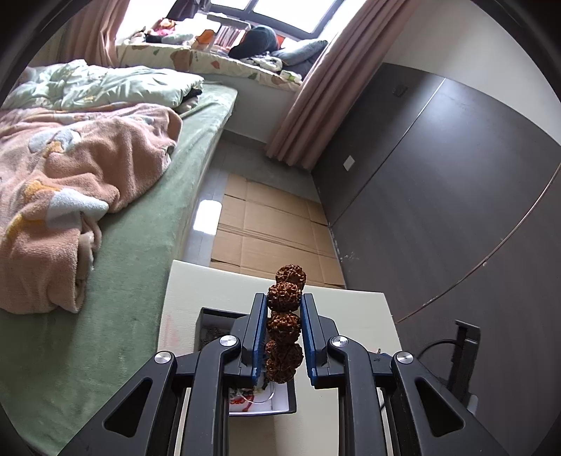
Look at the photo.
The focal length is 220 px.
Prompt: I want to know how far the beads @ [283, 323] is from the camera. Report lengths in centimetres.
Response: The depth is 10.4cm.

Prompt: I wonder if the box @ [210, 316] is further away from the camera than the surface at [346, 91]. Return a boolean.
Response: False

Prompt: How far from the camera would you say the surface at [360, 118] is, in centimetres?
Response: 126.9cm.

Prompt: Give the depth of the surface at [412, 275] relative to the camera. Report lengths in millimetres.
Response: Close to 736mm.

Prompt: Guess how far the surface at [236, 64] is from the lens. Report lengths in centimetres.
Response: Somewhere near 109.3cm.

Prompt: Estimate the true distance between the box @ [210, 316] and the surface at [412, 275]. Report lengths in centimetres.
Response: Around 78.6cm, point to point.

